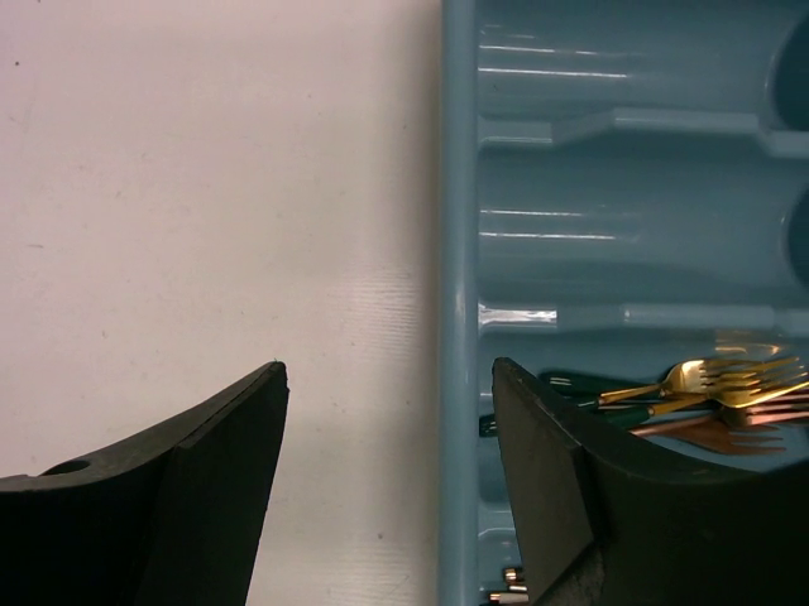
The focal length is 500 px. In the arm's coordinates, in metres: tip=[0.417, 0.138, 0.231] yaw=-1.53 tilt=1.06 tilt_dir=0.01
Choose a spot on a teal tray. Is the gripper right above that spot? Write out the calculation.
Teal tray: at (458, 190)
Spot straight below the gripper: (389, 388)
Error right in the image: about 0.038 m
Error up in the image: about 0.105 m
Image right, in the arm's axes = (cos(yaw), sin(yaw)) = (cos(-1.53), sin(-1.53)) = (0.041, -0.999)
Image up, in the arm's axes = (-sin(yaw), cos(yaw)) = (0.999, 0.041)
Move = error right * image right + error up * image up = 0.038 * (0.041, -0.999) + 0.105 * (0.999, 0.041) = (0.106, -0.034) m
Target = tip + move = (0.417, 0.138) + (0.106, -0.034) = (0.523, 0.104) m
Length of the move = sqrt(0.106^2 + (-0.034)^2) = 0.111 m
Lined up (within 0.02 m)? 0.111 >= 0.02, so no
